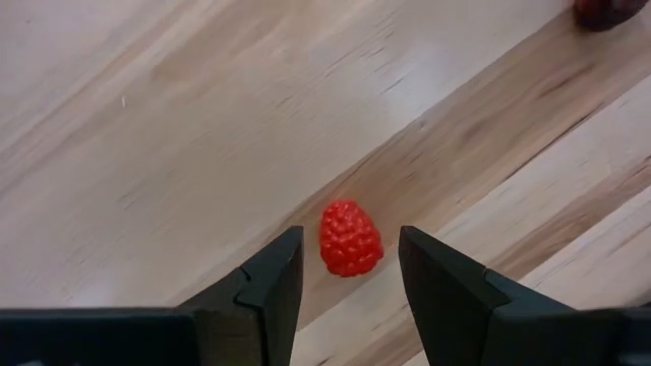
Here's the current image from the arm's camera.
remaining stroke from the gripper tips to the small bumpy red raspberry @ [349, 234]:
8 mm
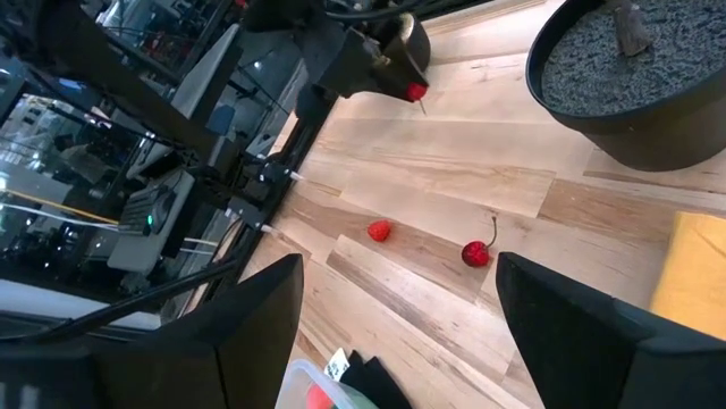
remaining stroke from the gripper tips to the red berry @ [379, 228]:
284 mm
